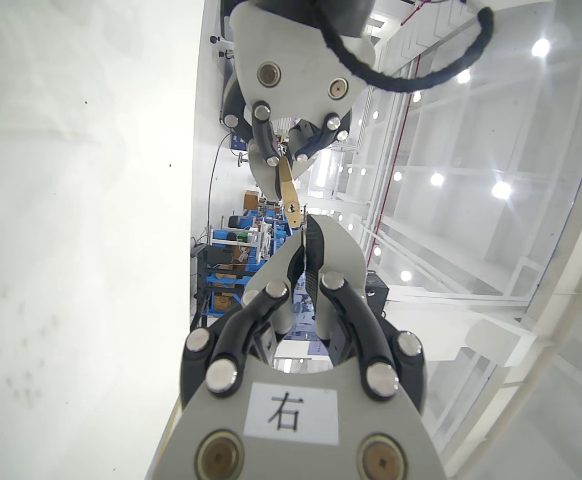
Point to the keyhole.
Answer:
(291,207)

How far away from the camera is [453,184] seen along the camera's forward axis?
4781 mm

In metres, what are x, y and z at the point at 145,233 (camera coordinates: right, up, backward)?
(-0.225, -0.003, -0.311)

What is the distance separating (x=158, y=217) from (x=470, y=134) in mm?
5925

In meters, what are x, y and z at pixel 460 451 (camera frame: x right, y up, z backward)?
(3.828, -5.164, -4.586)

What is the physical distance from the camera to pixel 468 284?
438.6 cm

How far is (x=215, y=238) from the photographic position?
11.612 ft

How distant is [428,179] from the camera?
5306mm

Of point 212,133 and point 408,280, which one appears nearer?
point 212,133

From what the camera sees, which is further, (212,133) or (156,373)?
(212,133)

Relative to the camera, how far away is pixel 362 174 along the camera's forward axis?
7.256 m

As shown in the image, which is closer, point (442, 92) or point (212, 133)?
point (212, 133)

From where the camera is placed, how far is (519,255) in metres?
3.589

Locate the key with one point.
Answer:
[301,241]

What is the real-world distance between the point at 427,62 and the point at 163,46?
301.25 inches

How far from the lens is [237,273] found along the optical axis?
2732mm

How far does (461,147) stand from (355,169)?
3.148 meters

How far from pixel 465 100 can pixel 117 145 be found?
6.265 meters

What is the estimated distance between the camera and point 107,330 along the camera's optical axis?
248 mm
